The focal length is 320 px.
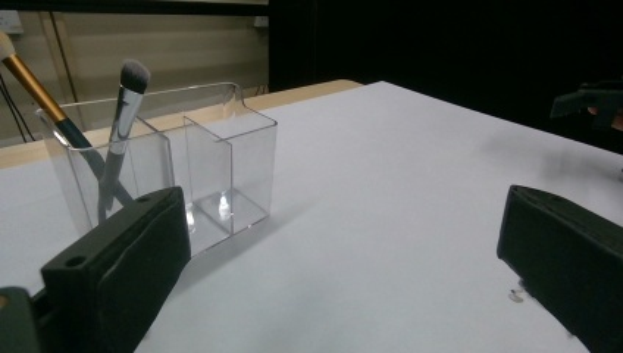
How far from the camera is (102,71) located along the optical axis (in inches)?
51.26

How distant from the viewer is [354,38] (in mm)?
1503

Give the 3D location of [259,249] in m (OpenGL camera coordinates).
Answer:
(-0.040, -0.055, -0.242)

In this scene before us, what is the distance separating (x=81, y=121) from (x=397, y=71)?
1392 millimetres

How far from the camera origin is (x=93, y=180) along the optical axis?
155mm

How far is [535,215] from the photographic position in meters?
0.077

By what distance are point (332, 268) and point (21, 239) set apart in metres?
0.221

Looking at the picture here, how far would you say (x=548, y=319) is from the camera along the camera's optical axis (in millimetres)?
219

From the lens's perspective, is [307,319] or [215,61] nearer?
[307,319]

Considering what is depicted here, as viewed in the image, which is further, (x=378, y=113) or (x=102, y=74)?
(x=102, y=74)

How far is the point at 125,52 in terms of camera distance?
1.339 m

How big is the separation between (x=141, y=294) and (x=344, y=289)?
0.173 m

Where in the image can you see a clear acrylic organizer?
(187, 158)

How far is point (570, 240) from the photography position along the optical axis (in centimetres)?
6.8

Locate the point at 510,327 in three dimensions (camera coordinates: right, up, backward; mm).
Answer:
(132, -100, -210)

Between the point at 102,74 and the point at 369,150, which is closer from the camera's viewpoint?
the point at 369,150

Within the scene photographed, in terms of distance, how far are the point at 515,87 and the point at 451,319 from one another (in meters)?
1.153

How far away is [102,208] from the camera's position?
165 millimetres
